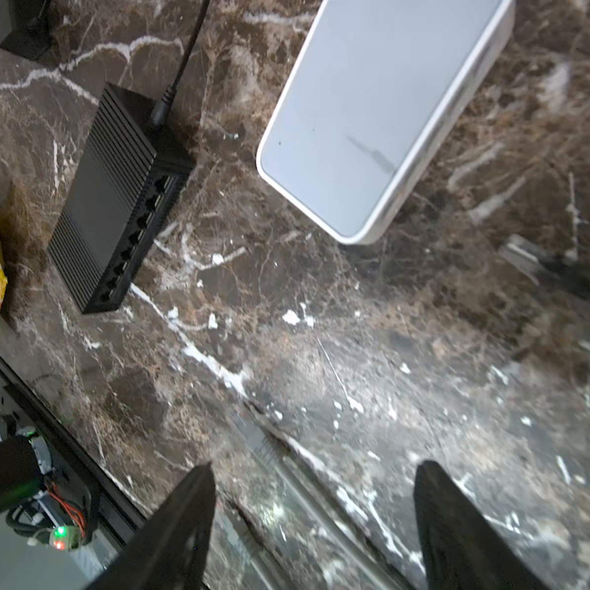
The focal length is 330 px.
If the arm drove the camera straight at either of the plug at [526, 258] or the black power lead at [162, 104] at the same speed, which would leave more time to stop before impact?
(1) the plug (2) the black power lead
(2)
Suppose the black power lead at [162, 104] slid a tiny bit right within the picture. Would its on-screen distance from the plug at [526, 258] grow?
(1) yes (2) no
(2)
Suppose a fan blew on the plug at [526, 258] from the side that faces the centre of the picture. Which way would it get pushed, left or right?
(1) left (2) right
(2)
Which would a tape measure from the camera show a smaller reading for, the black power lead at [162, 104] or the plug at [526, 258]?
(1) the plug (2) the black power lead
(1)
